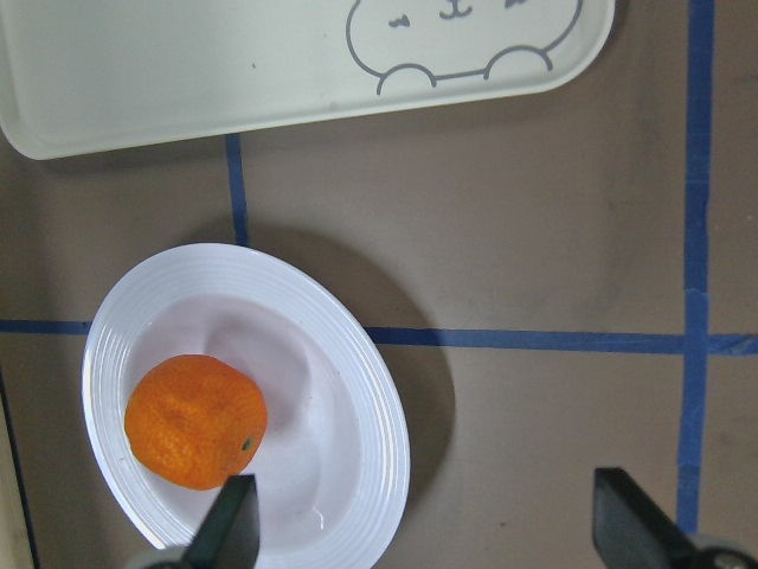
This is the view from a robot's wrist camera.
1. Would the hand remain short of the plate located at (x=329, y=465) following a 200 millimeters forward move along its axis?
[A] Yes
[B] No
B
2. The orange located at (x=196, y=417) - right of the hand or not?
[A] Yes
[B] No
B
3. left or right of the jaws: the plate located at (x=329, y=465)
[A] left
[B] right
A
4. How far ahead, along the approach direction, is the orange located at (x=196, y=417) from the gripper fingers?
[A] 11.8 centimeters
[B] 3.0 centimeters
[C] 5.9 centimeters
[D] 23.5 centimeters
A
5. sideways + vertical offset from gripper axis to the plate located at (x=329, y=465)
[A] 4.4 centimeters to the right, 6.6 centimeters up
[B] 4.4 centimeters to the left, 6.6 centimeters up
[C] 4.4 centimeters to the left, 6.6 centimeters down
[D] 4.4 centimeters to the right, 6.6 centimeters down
C
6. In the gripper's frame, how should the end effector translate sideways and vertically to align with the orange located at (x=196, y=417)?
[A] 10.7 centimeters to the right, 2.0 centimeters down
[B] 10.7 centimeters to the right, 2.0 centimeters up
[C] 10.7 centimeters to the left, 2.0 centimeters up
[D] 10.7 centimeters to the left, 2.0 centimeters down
D
